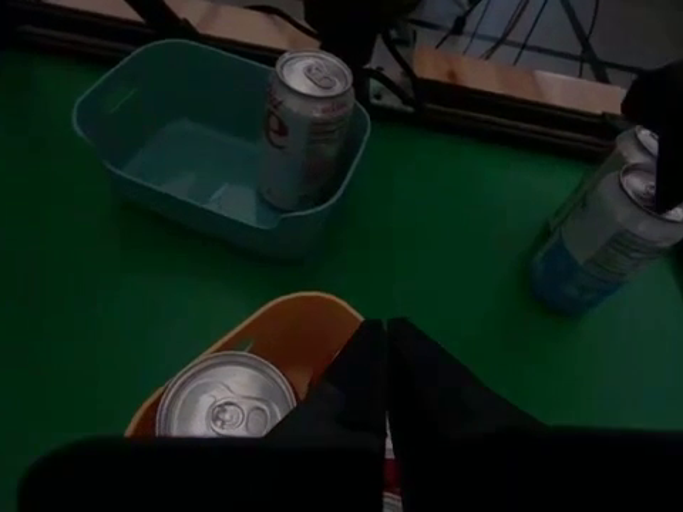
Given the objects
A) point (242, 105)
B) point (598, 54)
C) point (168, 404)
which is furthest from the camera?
point (598, 54)

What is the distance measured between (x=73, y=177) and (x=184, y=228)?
11.1 cm

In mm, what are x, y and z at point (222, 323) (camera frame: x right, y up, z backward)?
(-88, -50, -338)

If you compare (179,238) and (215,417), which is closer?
(215,417)

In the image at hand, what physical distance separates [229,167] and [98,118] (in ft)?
0.390

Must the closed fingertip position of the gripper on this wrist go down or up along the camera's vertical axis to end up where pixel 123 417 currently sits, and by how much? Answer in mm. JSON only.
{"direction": "down", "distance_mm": 84}

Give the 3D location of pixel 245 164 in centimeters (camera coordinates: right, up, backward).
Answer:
(-9.1, 8.7, -43.6)

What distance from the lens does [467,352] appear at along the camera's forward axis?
0.363 m

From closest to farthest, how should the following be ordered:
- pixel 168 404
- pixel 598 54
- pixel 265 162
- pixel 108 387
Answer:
pixel 168 404 → pixel 108 387 → pixel 265 162 → pixel 598 54

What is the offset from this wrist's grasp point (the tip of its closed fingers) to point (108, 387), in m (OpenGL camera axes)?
(-0.160, -0.067, -0.187)

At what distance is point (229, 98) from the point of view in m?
0.427

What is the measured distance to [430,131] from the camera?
0.523 metres

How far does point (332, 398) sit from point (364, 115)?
337mm

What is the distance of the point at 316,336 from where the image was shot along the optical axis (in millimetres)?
286

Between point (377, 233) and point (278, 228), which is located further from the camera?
point (377, 233)

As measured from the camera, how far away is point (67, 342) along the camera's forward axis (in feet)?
1.009

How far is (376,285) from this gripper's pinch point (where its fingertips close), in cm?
27.6

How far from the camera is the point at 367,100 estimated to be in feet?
1.655

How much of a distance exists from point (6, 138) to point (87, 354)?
0.770 feet

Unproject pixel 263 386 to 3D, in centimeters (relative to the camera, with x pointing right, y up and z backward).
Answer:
(-3.2, -5.3, -18.8)

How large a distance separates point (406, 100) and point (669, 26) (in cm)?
381.2

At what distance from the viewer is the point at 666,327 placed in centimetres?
41.4

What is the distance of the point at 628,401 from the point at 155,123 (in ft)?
1.521

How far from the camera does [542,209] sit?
476 millimetres

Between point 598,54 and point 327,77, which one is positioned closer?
point 327,77

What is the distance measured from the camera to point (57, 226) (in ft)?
1.179

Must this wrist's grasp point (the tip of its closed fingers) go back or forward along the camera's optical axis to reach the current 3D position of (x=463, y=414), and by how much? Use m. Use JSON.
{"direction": "back", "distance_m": 0.048}
